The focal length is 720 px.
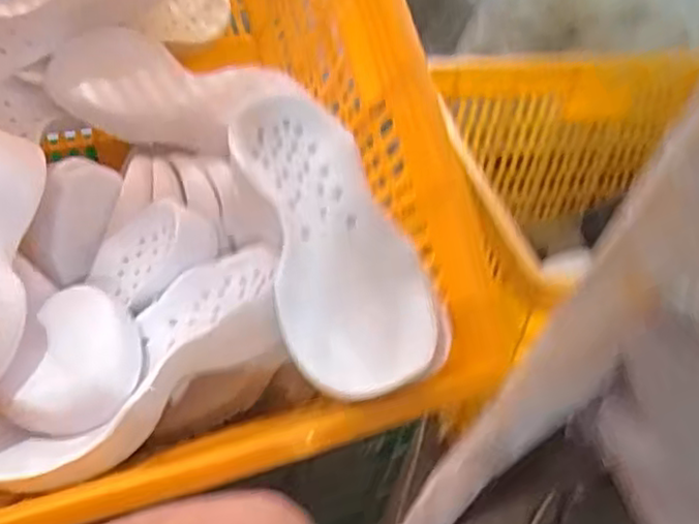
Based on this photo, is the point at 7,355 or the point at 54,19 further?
the point at 54,19

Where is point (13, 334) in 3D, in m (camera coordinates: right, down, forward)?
(-0.264, 0.057, 0.563)

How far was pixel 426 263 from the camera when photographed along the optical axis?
2.143ft

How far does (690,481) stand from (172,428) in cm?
60.5

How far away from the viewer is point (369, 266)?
606 mm

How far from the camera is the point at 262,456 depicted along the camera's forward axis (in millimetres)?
500

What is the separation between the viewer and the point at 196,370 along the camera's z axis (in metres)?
0.586

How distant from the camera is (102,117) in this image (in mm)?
821

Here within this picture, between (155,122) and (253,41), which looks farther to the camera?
(253,41)

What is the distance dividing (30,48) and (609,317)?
0.832m

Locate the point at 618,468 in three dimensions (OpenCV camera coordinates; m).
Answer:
(0.059, 0.046, 0.162)

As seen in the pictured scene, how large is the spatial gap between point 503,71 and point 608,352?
1091mm

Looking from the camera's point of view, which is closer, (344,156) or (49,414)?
(49,414)

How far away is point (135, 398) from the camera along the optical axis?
0.551 m

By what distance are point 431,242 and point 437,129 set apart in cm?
9.7

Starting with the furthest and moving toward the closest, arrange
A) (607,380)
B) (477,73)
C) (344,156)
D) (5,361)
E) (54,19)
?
(477,73) → (54,19) → (344,156) → (5,361) → (607,380)

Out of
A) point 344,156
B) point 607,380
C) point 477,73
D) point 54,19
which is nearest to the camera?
point 607,380

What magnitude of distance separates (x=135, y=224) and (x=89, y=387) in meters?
0.204

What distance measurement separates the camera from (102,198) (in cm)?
77.5

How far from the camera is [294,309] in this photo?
1.868 ft

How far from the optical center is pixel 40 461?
525 millimetres

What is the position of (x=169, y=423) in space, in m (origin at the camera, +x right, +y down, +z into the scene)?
(-0.171, 0.153, 0.684)

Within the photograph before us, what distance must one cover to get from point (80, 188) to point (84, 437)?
12.76 inches
